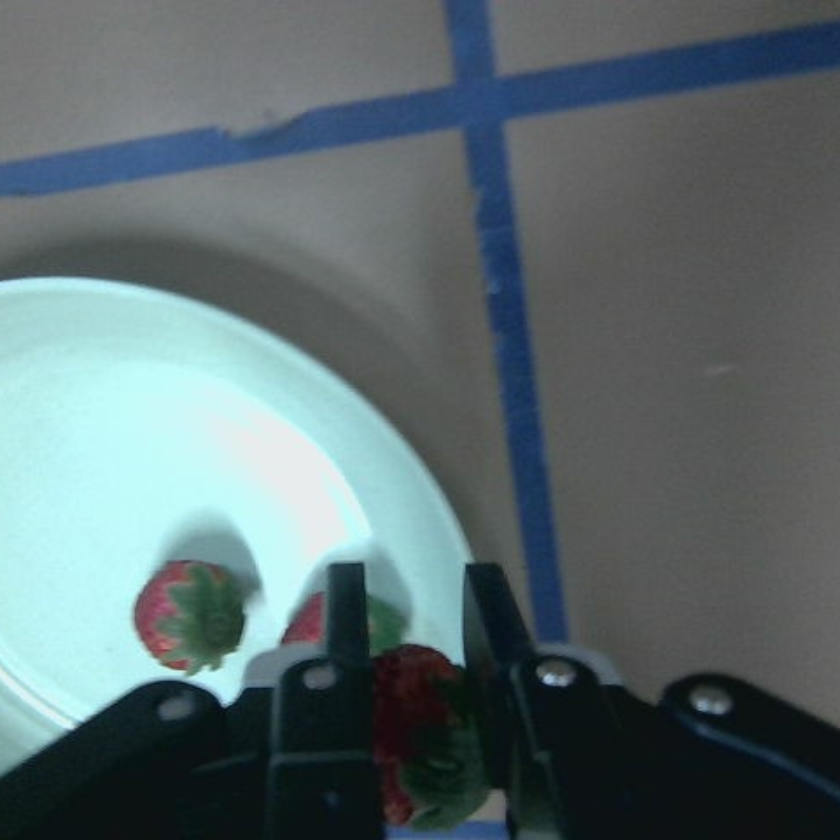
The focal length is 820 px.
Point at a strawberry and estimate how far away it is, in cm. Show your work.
Pixel: (191, 604)
Edges: (152, 654), (230, 576)
Apparent size = sqrt((230 - 152)**2 + (654 - 576)**2) = 110 px
Actual size ~ 3.0 cm
Depth = focal length * actual size / apparent size = 820 * 3.0 / 110 = 22.4 cm
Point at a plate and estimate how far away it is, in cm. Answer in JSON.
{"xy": [42, 438], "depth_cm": 23.7}
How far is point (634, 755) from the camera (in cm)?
8.9
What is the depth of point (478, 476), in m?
0.226
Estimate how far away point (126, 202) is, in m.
0.209
